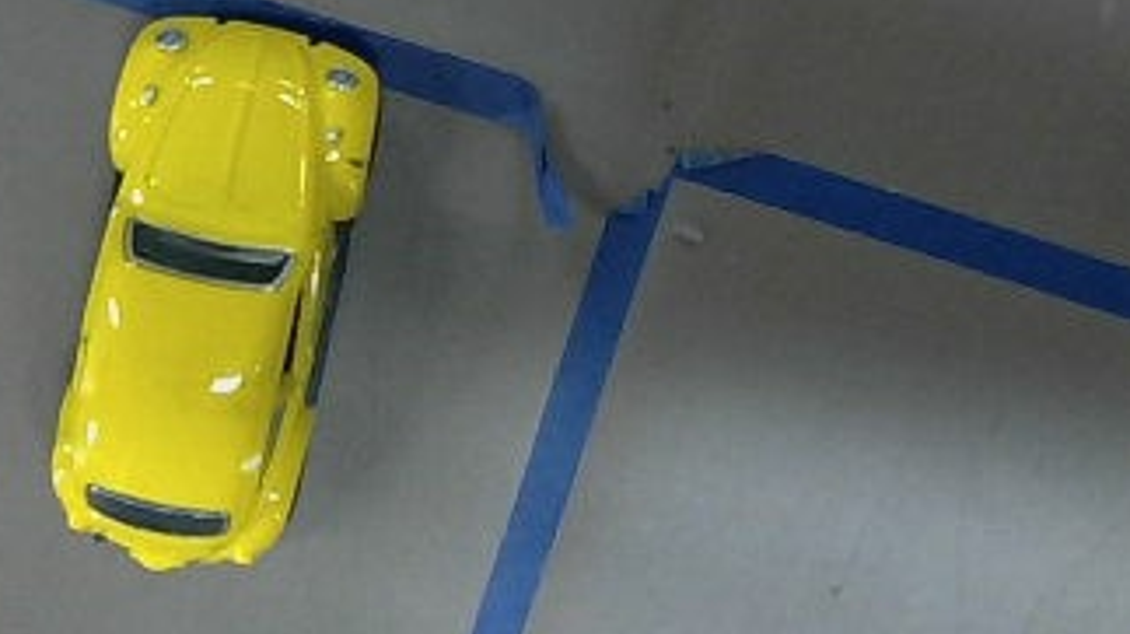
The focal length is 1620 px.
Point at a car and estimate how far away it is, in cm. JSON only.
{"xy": [239, 120], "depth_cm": 29.1}
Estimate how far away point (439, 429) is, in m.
0.33
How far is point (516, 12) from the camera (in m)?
0.31
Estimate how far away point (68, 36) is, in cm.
31.2
